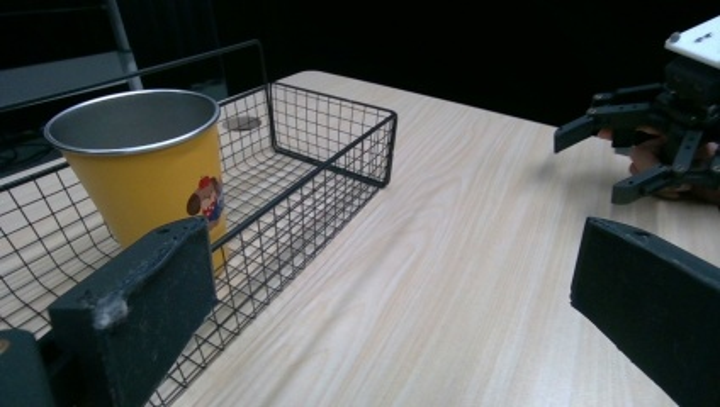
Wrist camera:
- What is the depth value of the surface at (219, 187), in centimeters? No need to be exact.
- 23 cm.
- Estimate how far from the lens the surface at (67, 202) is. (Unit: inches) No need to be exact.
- 13 in.
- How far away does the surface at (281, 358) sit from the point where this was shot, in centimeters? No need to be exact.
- 22 cm.
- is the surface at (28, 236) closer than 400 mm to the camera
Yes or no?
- Yes.
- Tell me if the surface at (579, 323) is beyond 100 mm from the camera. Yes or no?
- Yes.
